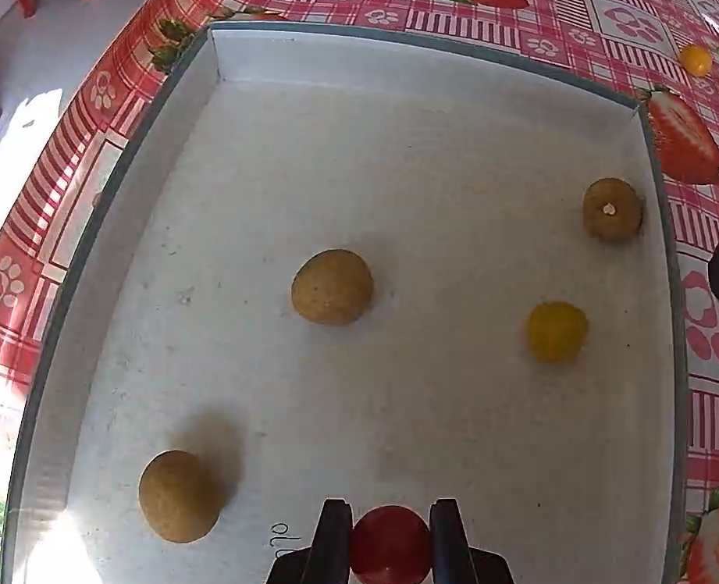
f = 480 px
i need the depth for the point at [46, 167]
Report lengths in cm. Just the number.
15.2
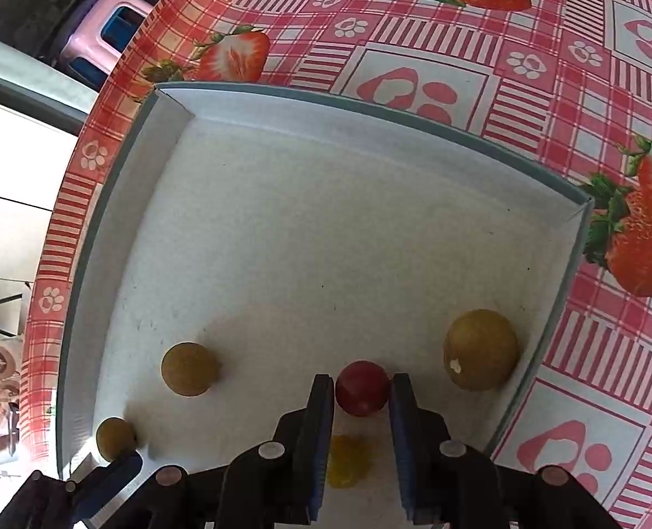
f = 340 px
i need the depth for the point at [77, 190]
Report lengths in cm. Just the number.
16.0
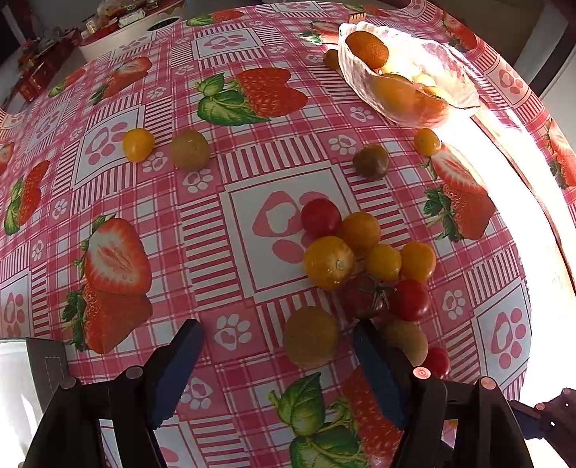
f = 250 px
i need the depth for the point at [381, 384]
Report lengths in cm. Just the number.
7.4
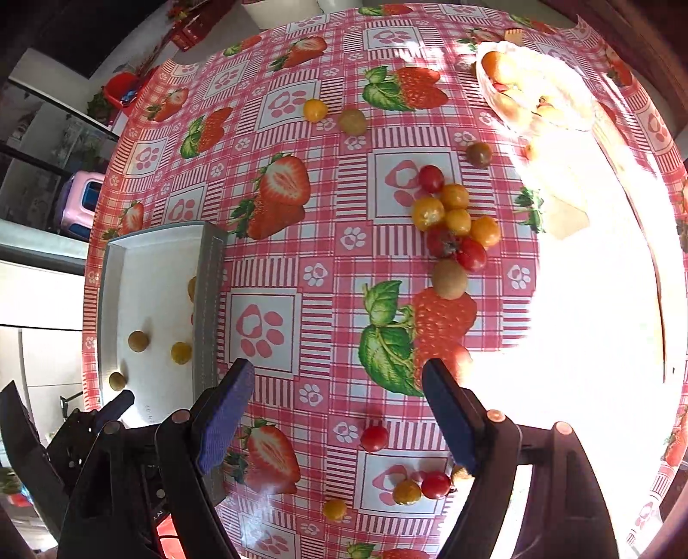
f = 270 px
i need the depth for the point at [344, 470]
Report lengths in cm. Just the number.
17.7
